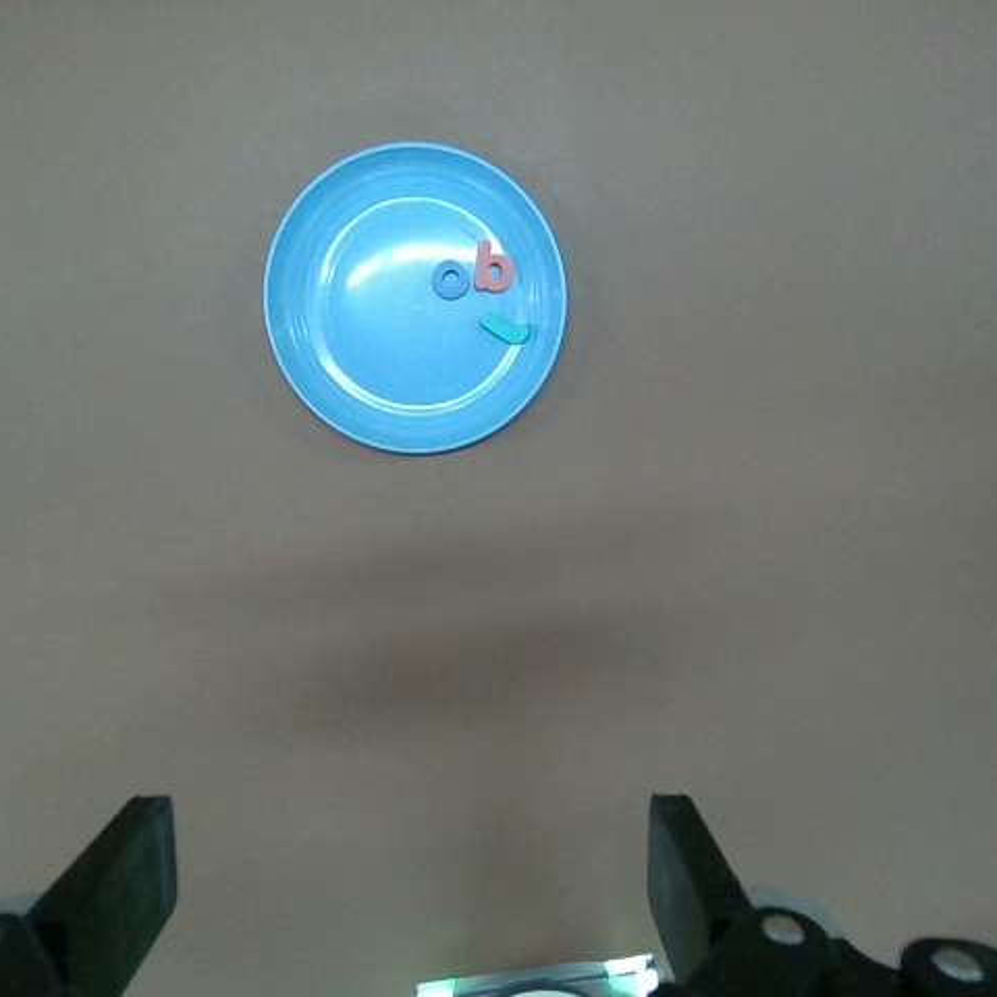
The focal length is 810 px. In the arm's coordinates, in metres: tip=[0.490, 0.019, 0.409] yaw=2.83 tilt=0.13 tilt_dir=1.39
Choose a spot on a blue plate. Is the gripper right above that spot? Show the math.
Blue plate: at (414, 271)
Spot straight below the gripper: (440, 466)
Offset right in the picture ≈ -0.015 m
Offset up in the picture ≈ 0.134 m
Picture right, in the arm's axes = (cos(yaw), sin(yaw)) = (cos(2.83), sin(2.83)) = (-0.952, 0.307)
Picture up, in the arm's axes = (-sin(yaw), cos(yaw)) = (-0.307, -0.952)
Move = offset right × picture right + offset up × picture up = -0.015 × (-0.952, 0.307) + 0.134 × (-0.307, -0.952) = (-0.027, -0.132) m
Goal = tip + move = (0.490, 0.019) + (-0.027, -0.132) = (0.463, -0.113) m
Distance to move = √((-0.027)² + (-0.132)²) = 0.135 m
Lined up (within 0.02 m)? 0.135 ≥ 0.02, so no
